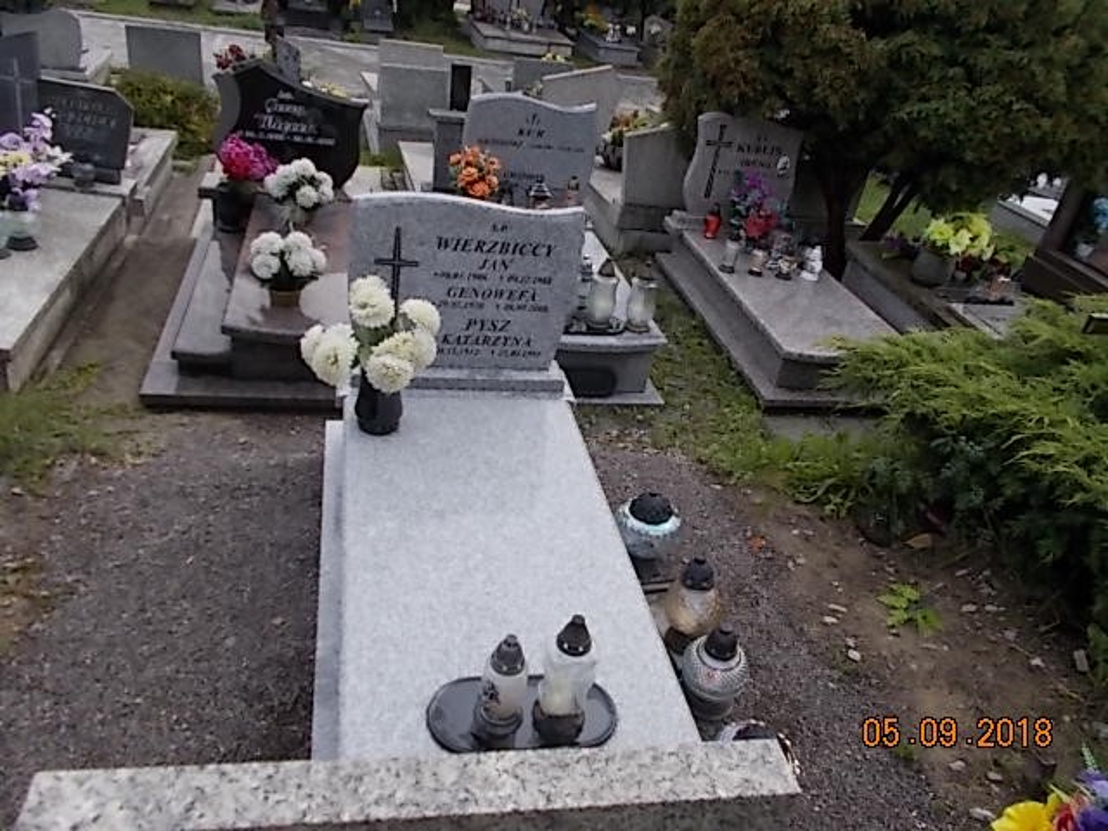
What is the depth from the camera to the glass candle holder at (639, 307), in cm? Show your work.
Opposite edges: (645, 276), (637, 332)
Physical size across the line of sight ≈ 23.7 cm
Apparent size = √((645 − 637)² + (332 − 276)²) = 57 px
Focal length ≈ 830 px
Depth = focal length × physical size / apparent size = 830 × 23.7 / 57 = 345.1 cm
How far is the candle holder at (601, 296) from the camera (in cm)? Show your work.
Opposite edges: (608, 262), (596, 329)
Physical size across the line of sight ≈ 26.5 cm
Apparent size = √((608 − 596)² + (329 − 262)²) = 68 px
Depth = focal length × physical size / apparent size = 830 × 26.5 / 68 = 323.5 cm
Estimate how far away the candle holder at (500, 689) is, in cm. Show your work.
Opposite edges: (510, 633), (494, 744)
Physical size across the line of sight ≈ 21.2 cm
Apparent size = √((510 − 494)² + (744 − 633)²) = 112 px
Depth = focal length × physical size / apparent size = 830 × 21.2 / 112 = 157.1 cm
